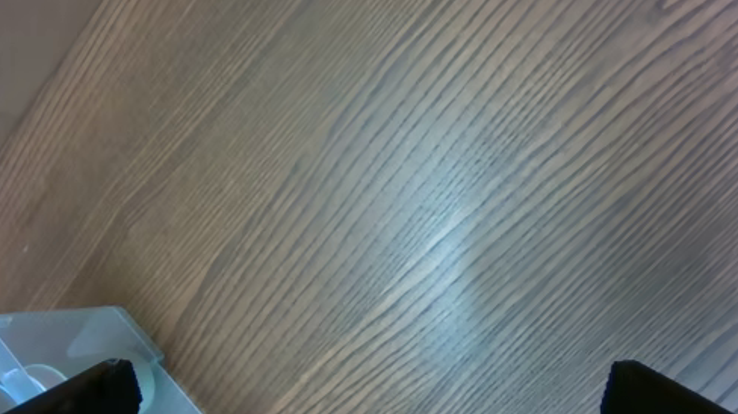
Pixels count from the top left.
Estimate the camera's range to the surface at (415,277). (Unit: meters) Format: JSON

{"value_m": 0.359}

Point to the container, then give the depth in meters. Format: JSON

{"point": [21, 355], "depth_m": 0.316}

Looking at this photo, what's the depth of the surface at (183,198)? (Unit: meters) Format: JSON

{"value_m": 0.420}

